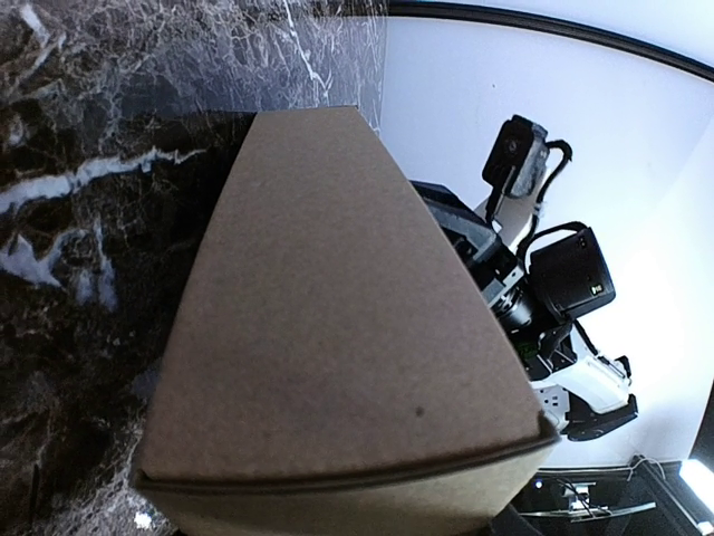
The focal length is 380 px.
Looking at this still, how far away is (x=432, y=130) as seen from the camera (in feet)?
2.392

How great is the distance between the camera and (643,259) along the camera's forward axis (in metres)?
0.673

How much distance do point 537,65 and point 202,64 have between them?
80.5 centimetres

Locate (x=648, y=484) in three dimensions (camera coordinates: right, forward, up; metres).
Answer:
(0.715, 0.609, -0.508)

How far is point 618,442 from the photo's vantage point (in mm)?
715

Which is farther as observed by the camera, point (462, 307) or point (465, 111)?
point (465, 111)

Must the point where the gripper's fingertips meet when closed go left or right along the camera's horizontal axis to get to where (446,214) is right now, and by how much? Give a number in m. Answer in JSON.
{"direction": "right", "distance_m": 0.057}

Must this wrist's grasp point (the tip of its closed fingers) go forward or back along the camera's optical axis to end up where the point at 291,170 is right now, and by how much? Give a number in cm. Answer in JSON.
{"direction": "forward", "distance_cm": 2.5}

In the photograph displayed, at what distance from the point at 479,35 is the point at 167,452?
2.922 feet

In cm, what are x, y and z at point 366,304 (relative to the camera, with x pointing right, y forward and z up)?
(0.4, 7.1, -0.6)

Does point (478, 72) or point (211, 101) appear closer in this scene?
point (211, 101)

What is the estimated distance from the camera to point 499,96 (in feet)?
2.289

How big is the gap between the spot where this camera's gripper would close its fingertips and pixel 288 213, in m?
0.070

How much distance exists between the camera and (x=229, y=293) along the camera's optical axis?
0.240 feet

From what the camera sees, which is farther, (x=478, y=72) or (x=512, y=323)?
(x=478, y=72)

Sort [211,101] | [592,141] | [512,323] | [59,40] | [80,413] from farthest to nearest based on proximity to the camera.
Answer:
[592,141] → [512,323] → [211,101] → [80,413] → [59,40]

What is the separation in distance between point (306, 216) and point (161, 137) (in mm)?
60

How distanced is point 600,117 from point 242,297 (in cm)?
88.5

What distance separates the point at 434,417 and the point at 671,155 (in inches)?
38.44

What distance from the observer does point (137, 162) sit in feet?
0.331

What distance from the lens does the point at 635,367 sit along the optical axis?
27.37 inches

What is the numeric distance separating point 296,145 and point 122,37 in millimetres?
73

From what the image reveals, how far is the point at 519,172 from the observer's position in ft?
0.759

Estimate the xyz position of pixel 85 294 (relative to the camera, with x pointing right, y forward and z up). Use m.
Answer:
(-0.070, 0.086, -0.007)

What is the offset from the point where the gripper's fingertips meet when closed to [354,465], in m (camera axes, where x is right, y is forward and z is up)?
(-0.002, -0.046, 0.028)

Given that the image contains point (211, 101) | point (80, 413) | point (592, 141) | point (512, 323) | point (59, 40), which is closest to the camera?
point (59, 40)

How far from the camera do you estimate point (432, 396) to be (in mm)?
55
